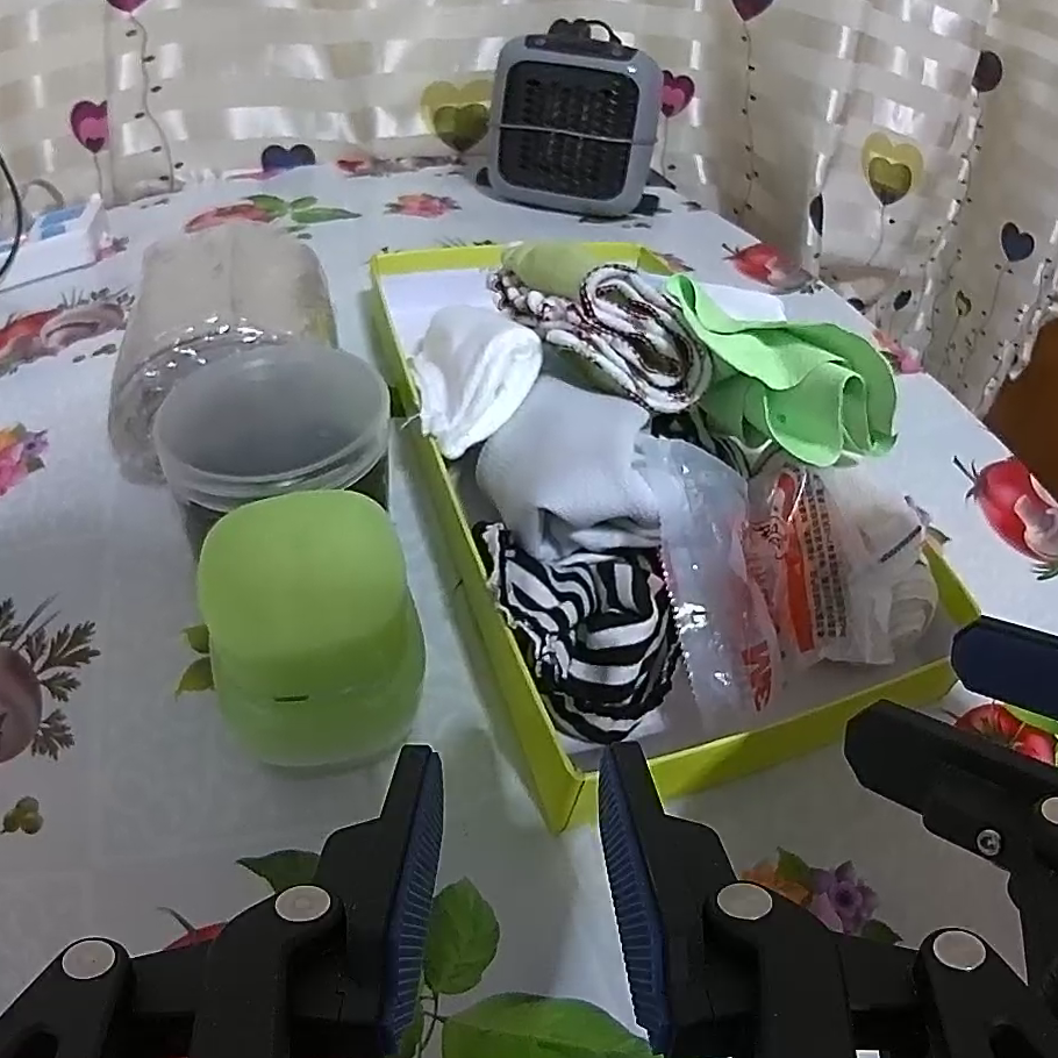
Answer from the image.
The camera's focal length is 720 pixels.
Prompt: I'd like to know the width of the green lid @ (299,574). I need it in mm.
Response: 46 millimetres.

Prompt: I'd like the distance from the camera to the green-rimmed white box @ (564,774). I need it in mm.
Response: 160 millimetres.

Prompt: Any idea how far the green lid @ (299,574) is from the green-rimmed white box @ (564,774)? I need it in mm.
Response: 75 millimetres.

